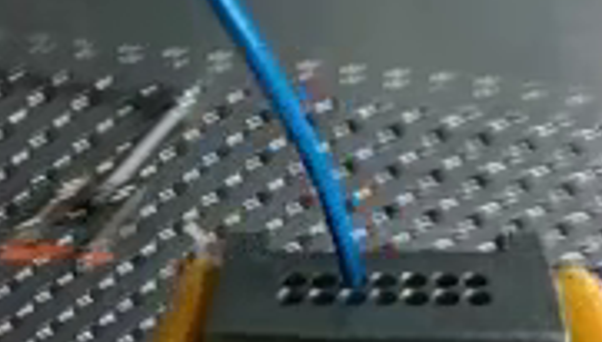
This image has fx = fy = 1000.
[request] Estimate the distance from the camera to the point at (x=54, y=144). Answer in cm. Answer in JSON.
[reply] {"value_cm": 47.2}
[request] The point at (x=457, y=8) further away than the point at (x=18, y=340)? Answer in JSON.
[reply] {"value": false}
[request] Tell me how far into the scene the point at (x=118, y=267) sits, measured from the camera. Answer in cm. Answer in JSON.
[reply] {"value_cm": 49.0}
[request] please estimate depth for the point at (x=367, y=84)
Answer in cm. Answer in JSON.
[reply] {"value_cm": 44.3}
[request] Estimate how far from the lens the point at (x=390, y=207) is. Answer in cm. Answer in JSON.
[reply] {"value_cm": 46.4}
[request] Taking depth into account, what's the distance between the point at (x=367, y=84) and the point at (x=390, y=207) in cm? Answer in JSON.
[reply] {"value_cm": 6.1}
